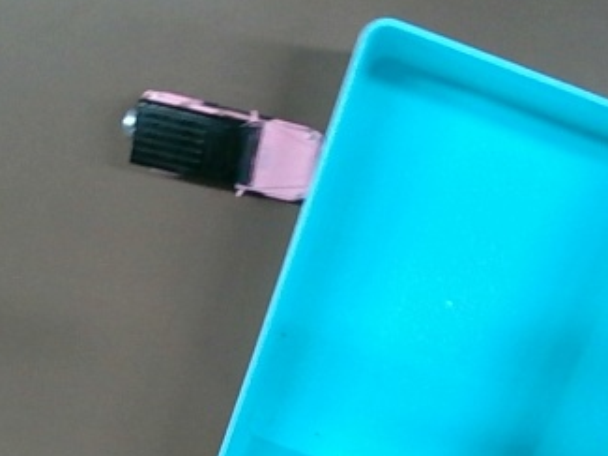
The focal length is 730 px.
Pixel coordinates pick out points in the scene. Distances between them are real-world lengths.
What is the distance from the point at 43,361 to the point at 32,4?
0.251 meters

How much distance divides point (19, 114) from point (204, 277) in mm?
169

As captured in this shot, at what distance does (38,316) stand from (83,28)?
0.207 meters

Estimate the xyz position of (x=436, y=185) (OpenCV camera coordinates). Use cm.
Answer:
(9.2, -2.8, 50.4)

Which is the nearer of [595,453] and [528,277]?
[595,453]

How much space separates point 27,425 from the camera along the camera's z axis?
552 millimetres

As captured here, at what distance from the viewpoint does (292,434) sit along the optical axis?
1.765ft

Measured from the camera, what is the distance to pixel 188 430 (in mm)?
543

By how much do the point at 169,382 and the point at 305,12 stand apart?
280mm

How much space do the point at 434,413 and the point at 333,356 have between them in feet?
0.288

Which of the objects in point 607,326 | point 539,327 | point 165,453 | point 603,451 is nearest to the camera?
point 603,451

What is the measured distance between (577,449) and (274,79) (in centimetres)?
32.2

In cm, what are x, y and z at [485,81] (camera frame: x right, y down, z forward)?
(11.2, -9.0, 45.8)

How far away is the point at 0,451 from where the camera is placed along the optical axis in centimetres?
55.6

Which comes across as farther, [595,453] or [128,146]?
[128,146]

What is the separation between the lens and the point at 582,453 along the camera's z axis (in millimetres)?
455

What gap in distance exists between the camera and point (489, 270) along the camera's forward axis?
50.9 cm

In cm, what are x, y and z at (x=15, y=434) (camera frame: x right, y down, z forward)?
(-22.4, 16.1, 55.3)

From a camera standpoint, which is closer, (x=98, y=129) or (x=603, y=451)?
(x=603, y=451)

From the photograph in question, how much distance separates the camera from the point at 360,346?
52.3 centimetres

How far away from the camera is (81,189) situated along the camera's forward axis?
52.4 centimetres

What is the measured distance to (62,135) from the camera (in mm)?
520

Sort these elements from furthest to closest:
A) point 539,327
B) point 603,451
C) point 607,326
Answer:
point 539,327, point 607,326, point 603,451
